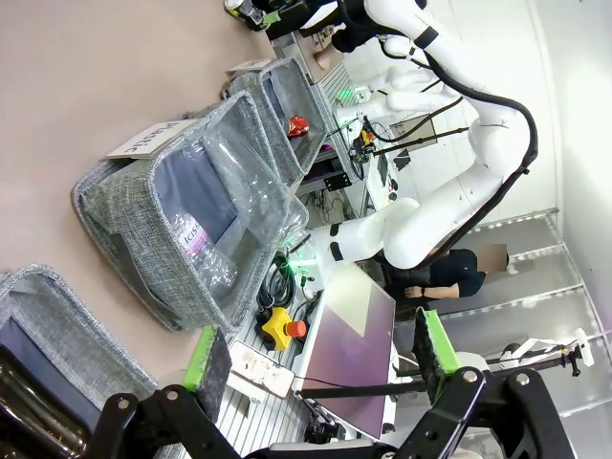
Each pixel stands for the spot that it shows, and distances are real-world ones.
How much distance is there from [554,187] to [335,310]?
10.963 ft

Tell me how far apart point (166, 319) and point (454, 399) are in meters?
0.38

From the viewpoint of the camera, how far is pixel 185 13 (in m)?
0.54

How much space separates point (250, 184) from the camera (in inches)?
22.88

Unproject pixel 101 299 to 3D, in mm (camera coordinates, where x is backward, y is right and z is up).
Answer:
(-327, -221, -70)

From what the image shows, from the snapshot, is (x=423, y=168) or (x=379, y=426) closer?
(x=379, y=426)

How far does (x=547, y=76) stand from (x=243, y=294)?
328.3cm

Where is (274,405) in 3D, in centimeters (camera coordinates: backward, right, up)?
(-79.4, -7.8, -42.8)

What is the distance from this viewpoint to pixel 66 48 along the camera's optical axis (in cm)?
30.7

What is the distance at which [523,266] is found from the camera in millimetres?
3055

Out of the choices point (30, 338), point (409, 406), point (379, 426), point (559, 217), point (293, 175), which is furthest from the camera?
point (559, 217)

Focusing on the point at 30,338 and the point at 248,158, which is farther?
the point at 248,158

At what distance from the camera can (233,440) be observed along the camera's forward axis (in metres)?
0.63

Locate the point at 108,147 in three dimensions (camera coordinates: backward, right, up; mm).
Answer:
(-366, -240, 105)

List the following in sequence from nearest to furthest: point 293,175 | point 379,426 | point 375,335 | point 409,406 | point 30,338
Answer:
point 30,338 → point 293,175 → point 379,426 → point 375,335 → point 409,406

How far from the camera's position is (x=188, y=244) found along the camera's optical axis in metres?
0.40

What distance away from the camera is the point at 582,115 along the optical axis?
6.612 feet

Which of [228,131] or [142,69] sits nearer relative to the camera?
[142,69]

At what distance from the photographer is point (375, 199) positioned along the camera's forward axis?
7.738 ft

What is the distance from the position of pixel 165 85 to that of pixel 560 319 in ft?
10.73

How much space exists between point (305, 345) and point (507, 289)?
281.2cm

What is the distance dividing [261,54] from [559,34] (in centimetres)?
256.0

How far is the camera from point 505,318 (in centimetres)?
272.3
